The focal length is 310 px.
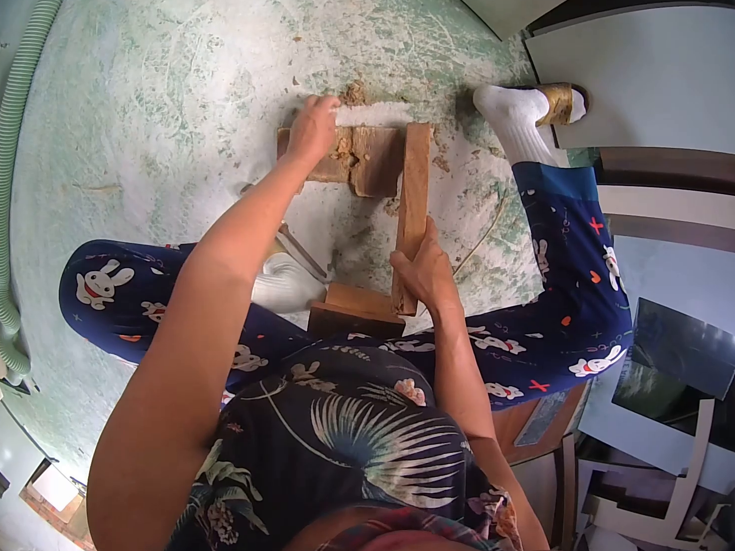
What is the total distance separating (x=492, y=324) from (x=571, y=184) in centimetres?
22.7

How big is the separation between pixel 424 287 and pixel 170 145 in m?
0.545

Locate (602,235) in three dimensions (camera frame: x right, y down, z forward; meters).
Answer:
(0.319, -0.052, 0.324)

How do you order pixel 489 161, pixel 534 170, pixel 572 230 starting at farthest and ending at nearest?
pixel 489 161
pixel 534 170
pixel 572 230

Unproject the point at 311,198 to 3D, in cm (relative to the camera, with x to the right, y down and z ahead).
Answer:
(-10.2, -14.3, 55.2)

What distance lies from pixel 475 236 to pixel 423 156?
0.708 feet

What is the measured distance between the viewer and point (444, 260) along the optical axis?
1.322 ft

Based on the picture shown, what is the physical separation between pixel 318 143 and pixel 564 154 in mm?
502

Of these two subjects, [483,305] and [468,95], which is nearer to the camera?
[468,95]

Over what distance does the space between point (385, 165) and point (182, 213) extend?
41.8cm

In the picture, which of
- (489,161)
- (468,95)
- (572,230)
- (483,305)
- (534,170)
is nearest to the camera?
(572,230)

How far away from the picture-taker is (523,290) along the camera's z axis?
638 mm

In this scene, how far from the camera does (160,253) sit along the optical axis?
0.303 meters

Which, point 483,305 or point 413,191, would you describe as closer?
point 413,191

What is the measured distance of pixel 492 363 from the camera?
0.377m

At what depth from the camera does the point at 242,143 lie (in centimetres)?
50.2

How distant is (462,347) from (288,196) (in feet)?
0.961

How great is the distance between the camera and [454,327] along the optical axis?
0.367 m

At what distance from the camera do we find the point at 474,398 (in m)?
0.360

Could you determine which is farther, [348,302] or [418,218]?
[348,302]

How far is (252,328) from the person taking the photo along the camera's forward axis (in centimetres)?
37.5

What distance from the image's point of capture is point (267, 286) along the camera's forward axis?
0.457 m

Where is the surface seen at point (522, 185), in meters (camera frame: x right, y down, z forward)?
(0.234, -0.132, 0.407)
